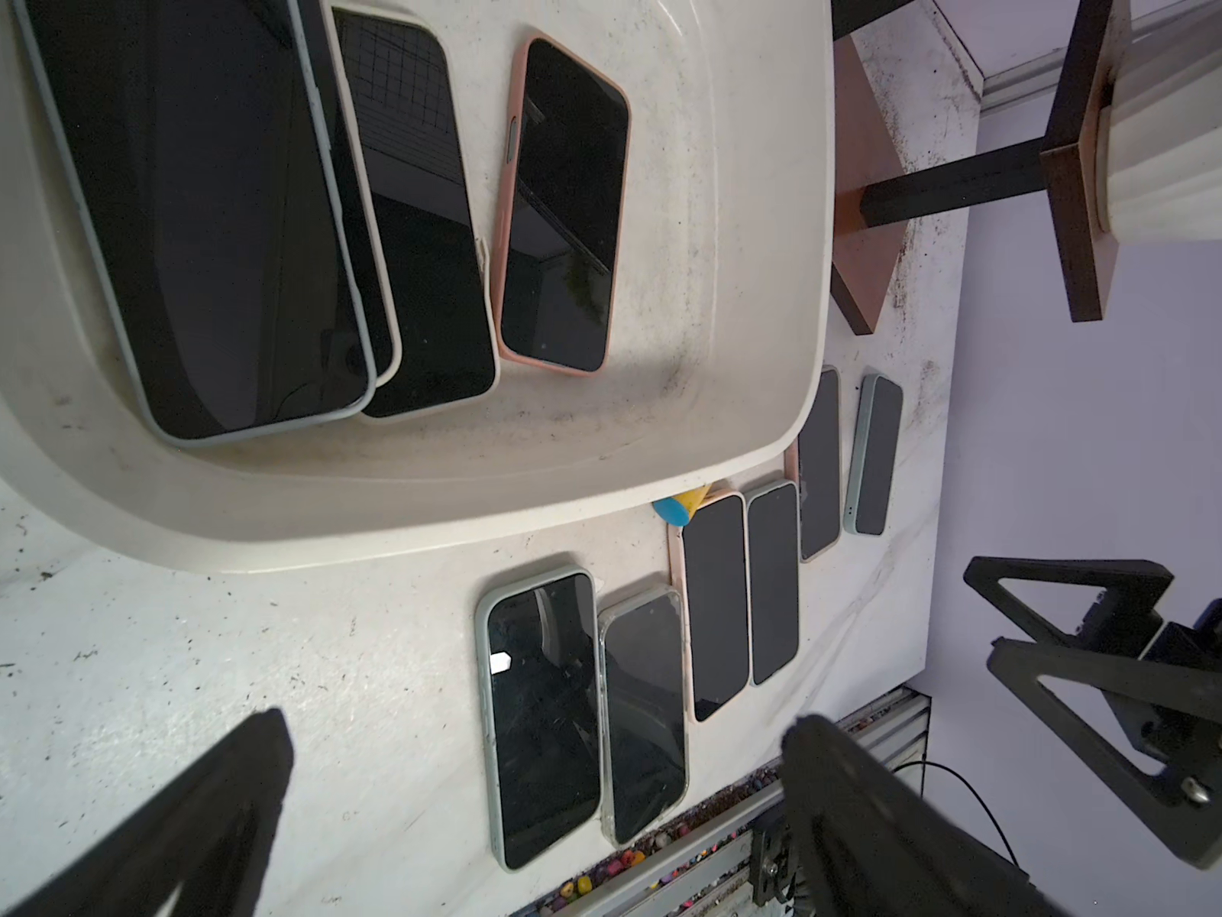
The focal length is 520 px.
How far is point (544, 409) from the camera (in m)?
0.286
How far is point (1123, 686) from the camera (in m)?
0.206
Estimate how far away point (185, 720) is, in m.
0.198
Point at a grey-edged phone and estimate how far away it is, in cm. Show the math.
Position in the image: (877, 425)
Edge pixels: (862, 533), (884, 377)
Span in the image = sqrt((884 - 862)^2 + (533 - 377)^2) = 158 px
True span: about 15.1 cm
Depth = focal length * true span / span in the image = 520 * 15.1 / 158 = 49.7 cm
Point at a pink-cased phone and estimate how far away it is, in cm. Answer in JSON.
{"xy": [521, 59], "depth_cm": 25.6}
